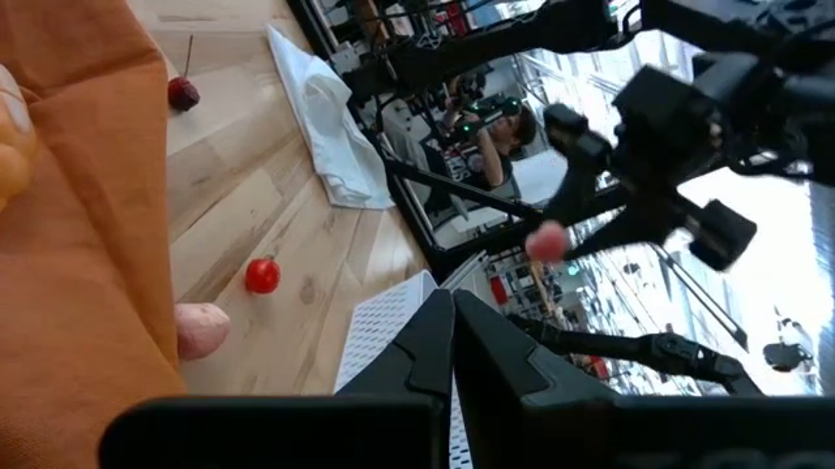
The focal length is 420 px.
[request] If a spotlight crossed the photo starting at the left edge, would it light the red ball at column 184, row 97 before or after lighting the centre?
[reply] before
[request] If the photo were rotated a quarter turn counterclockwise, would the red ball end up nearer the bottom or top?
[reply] bottom
